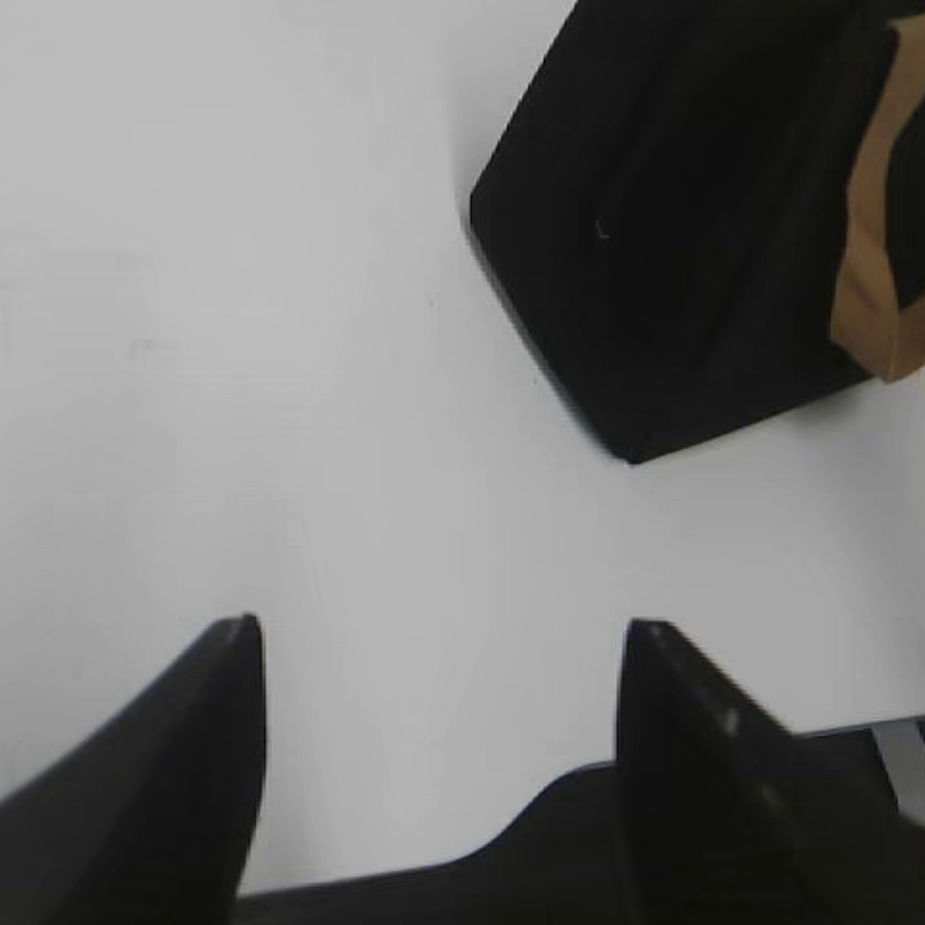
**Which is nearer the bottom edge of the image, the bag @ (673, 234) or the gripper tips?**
the gripper tips

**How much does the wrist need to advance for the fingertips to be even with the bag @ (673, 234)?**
approx. 24.0 cm

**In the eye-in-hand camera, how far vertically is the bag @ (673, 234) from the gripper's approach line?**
up by 2.1 cm

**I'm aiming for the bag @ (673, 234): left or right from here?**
right

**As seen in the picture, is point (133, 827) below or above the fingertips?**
below

